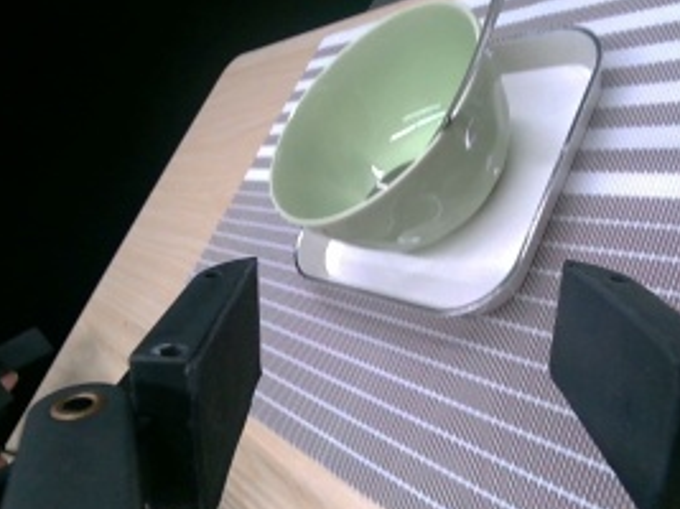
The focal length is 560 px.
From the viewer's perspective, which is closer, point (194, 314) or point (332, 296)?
point (194, 314)

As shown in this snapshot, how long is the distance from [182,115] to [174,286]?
0.859 metres

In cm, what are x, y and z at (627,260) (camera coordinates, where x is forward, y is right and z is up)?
(20.2, 10.7, -0.2)

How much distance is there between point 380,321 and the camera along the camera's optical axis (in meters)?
0.275

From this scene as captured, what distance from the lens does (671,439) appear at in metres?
0.069

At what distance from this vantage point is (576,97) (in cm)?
25.4

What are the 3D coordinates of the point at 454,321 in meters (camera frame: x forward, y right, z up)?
(0.244, 0.051, -0.030)

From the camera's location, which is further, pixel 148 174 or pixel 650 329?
pixel 148 174

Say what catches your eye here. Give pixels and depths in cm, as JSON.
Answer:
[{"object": "bowl", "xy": [388, 131], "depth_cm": 30.5}]

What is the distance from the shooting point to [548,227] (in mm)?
234

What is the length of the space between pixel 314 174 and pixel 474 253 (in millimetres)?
95

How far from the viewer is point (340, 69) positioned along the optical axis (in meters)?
0.294

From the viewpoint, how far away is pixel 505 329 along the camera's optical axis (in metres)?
0.224

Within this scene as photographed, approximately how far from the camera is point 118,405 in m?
0.066

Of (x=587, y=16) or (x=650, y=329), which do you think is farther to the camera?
(x=587, y=16)

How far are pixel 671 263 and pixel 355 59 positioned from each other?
18.1cm

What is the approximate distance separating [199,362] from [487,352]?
0.574 feet

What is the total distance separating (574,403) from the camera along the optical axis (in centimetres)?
9.8
